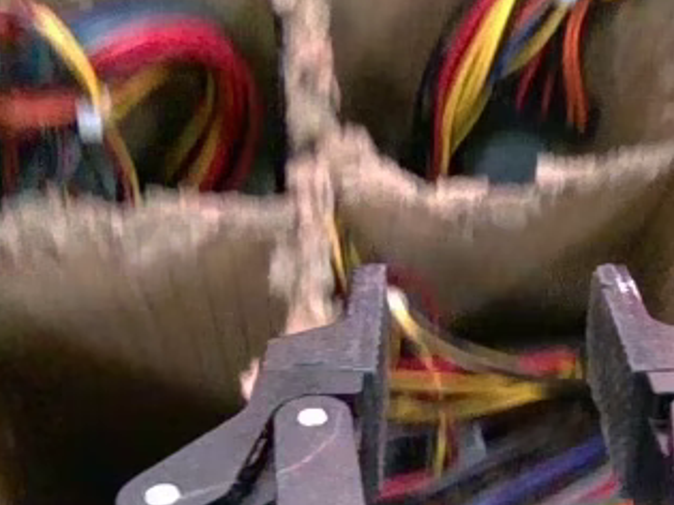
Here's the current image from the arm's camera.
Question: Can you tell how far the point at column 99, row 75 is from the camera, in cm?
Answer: 19.7 cm

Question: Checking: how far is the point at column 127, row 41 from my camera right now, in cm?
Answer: 20.3 cm

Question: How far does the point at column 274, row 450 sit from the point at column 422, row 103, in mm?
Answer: 188 mm

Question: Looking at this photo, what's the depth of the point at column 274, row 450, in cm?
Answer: 10.2 cm

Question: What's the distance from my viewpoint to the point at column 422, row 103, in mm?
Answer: 275 mm

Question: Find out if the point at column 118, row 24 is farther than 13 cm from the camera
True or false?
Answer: True

